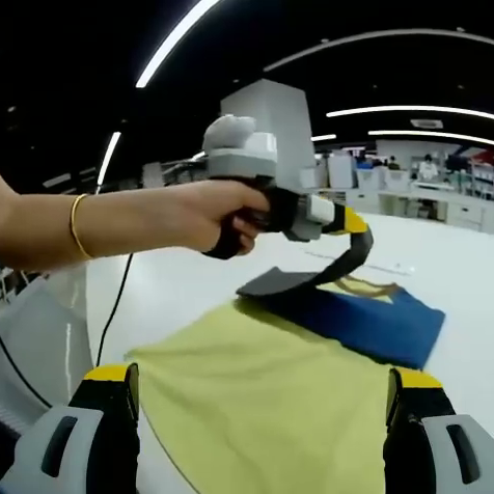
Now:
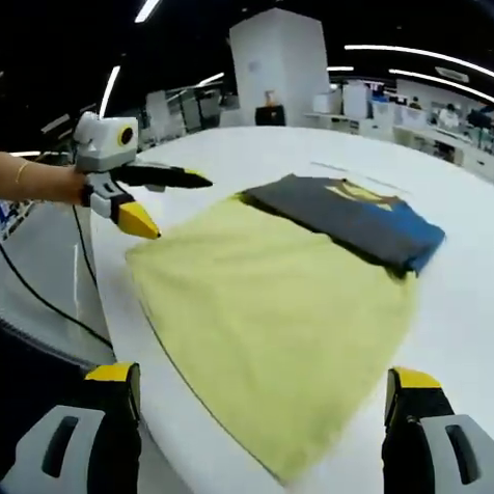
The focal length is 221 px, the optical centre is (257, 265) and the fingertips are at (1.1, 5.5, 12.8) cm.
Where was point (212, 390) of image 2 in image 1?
out of view
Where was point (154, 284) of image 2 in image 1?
[158, 396]
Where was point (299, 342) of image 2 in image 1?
[309, 460]
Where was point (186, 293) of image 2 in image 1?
[191, 410]
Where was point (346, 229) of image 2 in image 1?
[348, 330]
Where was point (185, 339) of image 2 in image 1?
[196, 460]
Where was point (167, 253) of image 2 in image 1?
[167, 364]
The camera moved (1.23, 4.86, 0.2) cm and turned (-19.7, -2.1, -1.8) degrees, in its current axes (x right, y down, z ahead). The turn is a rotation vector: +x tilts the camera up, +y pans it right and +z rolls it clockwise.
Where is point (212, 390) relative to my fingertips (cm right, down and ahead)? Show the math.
Match in image 1: out of view, so can't triangulate
Depth by eye: about 15.5 cm
Right of the camera: about -3.6 cm
Down from the camera: about 10.1 cm
From the fingertips = (right, down, depth) - fingertips = (-3.6, 10.1, 15.5) - (1.1, 5.5, 12.8) = (-4.7, 4.6, 2.7) cm
Is that point where the fingertips would close? no
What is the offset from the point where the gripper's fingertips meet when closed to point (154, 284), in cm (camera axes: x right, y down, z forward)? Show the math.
Match in image 1: (158, 396)
Lens distortion: too large to triangulate
Depth by eye: about 25.8 cm
Right of the camera: about -13.1 cm
Down from the camera: about 2.4 cm
From the fingertips = (right, down, depth) - fingertips = (-13.1, 2.4, 25.8) - (1.1, 5.5, 12.8) = (-14.2, -3.1, 13.0) cm
Is that point where the fingertips would close? no
